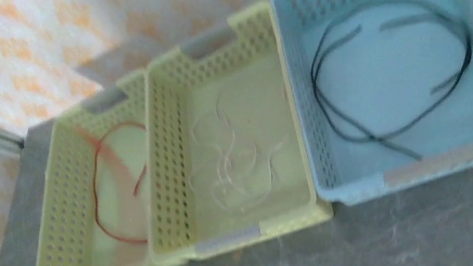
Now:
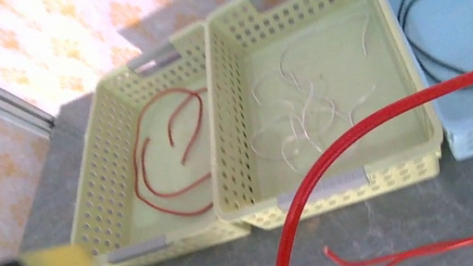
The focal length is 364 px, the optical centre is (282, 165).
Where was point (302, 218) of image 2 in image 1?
[229, 250]
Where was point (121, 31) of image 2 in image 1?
[75, 68]
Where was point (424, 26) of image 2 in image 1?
[333, 78]
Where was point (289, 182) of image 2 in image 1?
[220, 217]
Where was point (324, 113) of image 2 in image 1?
[247, 157]
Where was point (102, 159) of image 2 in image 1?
[62, 193]
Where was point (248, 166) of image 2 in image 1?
[184, 203]
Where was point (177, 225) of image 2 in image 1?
[130, 252]
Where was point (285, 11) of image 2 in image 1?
[217, 59]
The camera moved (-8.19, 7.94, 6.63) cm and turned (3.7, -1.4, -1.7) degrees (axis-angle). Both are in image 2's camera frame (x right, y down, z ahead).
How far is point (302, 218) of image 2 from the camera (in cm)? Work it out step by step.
Match in image 1: (229, 250)
Lens distortion: small
With the camera's turn undone = (229, 250) rotated by (-3.7, 1.4, 1.7) degrees = (234, 273)
Parallax in x = 234 - 302 = -68 px
Pixels from centre = 234 - 282 = -48 px
Depth = (focal length * move right - pixels from centre * move ahead) / parallax = (364 * (-8.19) - (-48) * 6.63) / (-68) = (-2981.16 - (-318.24)) / (-68) = -2662.92 / (-68) = 39.2 cm
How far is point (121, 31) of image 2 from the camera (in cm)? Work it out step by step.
Match in image 1: (75, 68)
Lens distortion: small
With the camera's turn undone = (75, 68) rotated by (-3.7, 1.4, 1.7) degrees = (92, 88)
Parallax in y = 88 - 31 = 57 px
Pixels from centre = 88 - 165 = -77 px
Depth = (focal length * move down - pixels from centre * move ahead) / parallax = (364 * 7.94 - (-77) * 6.63) / 57 = (2890.16 - (-510.51)) / 57 = 3400.67 / 57 = 59.7 cm
